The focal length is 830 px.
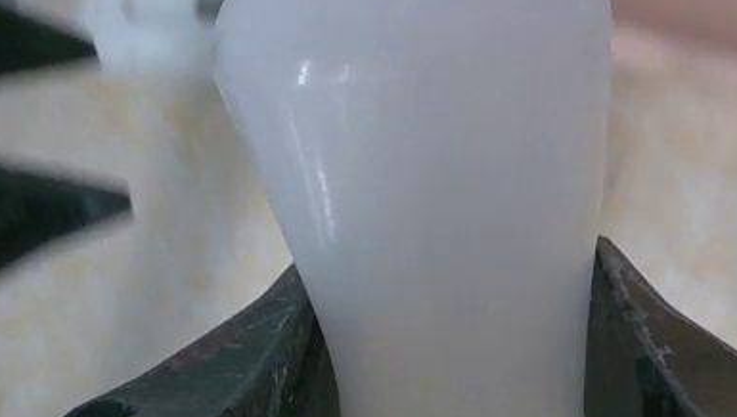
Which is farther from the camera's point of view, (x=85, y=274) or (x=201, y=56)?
(x=85, y=274)

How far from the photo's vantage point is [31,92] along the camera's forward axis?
2.181 ft

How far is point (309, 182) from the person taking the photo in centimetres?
10.7

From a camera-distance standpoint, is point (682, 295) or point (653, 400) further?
point (682, 295)

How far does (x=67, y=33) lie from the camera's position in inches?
13.56

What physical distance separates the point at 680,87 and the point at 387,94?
362 mm

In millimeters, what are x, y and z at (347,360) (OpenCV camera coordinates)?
(-2, 20, 112)

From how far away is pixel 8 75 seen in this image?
1.148 feet

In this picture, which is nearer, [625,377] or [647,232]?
[625,377]

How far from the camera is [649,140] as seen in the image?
1.391 feet

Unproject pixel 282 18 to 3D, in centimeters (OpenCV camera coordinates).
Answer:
(-1.0, -2.3, 10.1)

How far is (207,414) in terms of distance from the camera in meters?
0.08

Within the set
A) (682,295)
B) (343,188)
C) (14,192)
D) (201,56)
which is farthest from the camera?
(201,56)

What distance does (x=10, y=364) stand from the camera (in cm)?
65.4

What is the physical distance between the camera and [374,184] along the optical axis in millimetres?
103

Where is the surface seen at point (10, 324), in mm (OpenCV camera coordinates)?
(-257, 82, 658)

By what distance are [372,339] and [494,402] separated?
0.02 m

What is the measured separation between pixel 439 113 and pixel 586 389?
48mm

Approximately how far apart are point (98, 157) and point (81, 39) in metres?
0.29

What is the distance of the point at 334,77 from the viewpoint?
3.89 inches

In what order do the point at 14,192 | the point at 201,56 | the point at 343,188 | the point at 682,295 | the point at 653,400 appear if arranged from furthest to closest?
the point at 201,56 > the point at 682,295 > the point at 14,192 > the point at 343,188 > the point at 653,400

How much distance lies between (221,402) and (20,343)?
0.62 m

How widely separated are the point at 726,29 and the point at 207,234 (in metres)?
0.35
